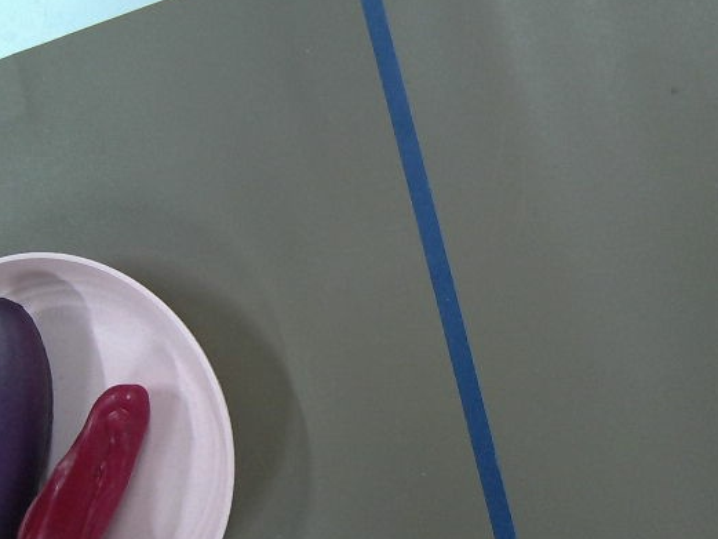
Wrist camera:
From the camera's point of view, is the surface at [472, 251] more than 28 in away?
No.
Locate the red chili pepper and estimate the distance from the camera (inches).
[77, 513], 12.2 in
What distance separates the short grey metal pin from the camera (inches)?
Not in view.
